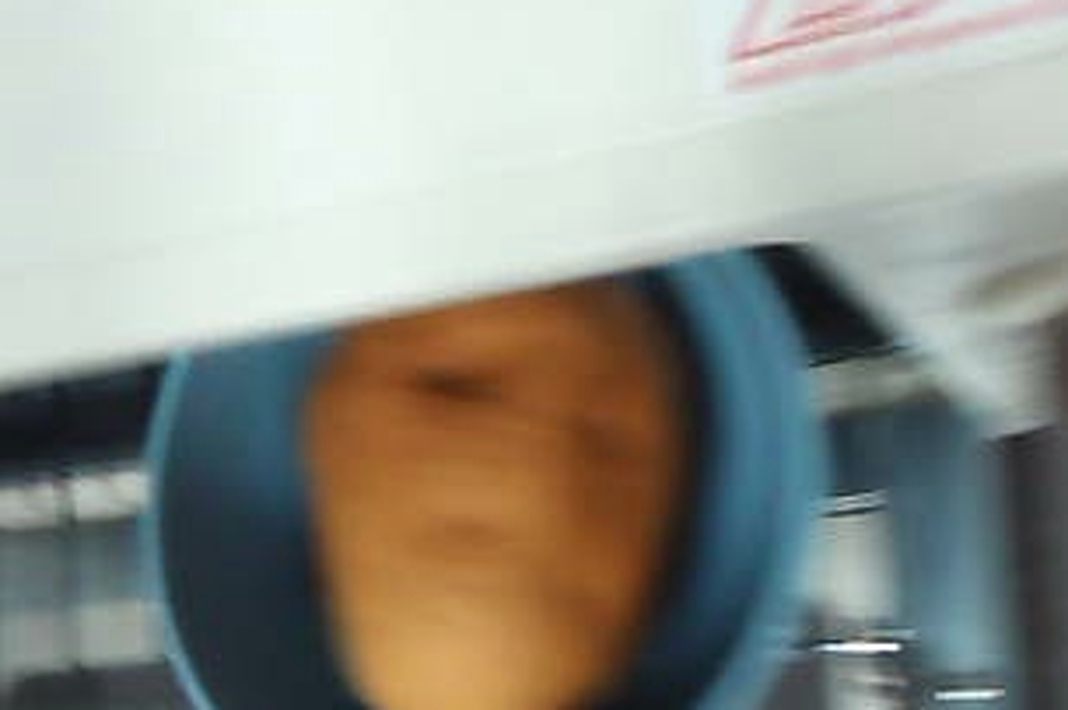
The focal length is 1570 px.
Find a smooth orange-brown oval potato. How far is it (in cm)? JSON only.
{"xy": [491, 442], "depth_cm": 24.5}
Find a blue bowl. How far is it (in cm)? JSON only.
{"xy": [229, 522], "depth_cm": 28.7}
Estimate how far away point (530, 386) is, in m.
0.245
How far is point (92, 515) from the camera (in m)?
0.402
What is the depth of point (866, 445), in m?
0.334
